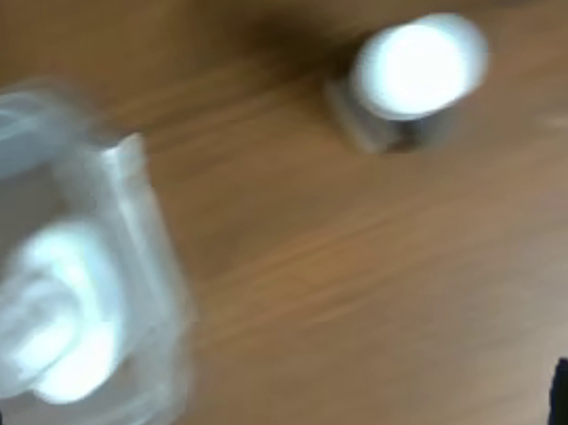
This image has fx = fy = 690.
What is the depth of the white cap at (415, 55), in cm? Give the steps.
True size ≈ 3.1 cm
Endpoints: (405, 23), (435, 113)
Size in the image = √((435 - 405)² + (113 - 23)²) = 95 px
Depth = focal length · true size / size in the image = 690 · 3.1 / 95 = 22.5 cm
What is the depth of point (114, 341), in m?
0.249
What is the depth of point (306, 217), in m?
0.333
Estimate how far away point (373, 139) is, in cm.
33.1
